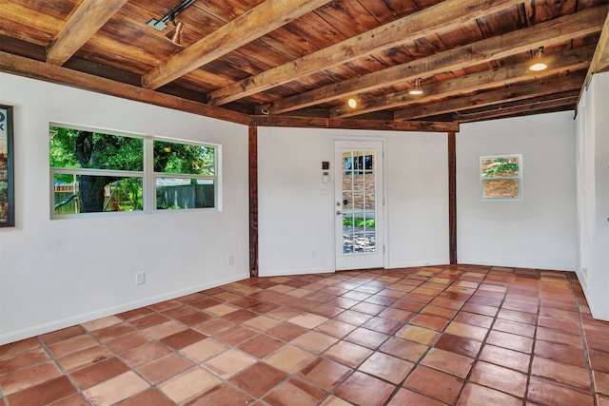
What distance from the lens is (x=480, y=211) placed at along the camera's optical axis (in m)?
5.07

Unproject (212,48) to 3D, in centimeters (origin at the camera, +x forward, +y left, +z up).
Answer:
(248, 70, 118)

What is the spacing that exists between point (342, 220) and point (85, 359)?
11.2ft

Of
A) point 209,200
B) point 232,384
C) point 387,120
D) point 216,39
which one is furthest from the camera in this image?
point 387,120

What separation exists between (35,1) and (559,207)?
608cm

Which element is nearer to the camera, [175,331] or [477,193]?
[175,331]

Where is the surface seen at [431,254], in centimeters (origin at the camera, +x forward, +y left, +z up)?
(514, -201, -81)

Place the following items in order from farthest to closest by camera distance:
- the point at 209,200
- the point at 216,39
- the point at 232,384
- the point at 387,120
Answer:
1. the point at 387,120
2. the point at 209,200
3. the point at 216,39
4. the point at 232,384

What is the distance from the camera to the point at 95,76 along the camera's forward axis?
9.79 ft

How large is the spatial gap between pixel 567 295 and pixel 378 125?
3116 millimetres

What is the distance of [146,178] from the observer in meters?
3.46

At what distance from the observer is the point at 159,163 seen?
3.57 meters

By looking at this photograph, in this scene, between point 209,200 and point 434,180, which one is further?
point 434,180

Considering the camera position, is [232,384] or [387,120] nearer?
[232,384]

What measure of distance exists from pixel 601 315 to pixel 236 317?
3313 mm

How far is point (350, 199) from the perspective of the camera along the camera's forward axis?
4.88 metres

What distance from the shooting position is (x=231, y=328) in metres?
2.82

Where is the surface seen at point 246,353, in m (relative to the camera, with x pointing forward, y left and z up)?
(2.38, 0.42, -1.10)

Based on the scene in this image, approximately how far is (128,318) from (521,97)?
192 inches

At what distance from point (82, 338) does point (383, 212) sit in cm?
391

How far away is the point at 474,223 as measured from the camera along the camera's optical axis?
5.12m

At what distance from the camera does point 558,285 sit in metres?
3.95

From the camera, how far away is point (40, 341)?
8.46 ft
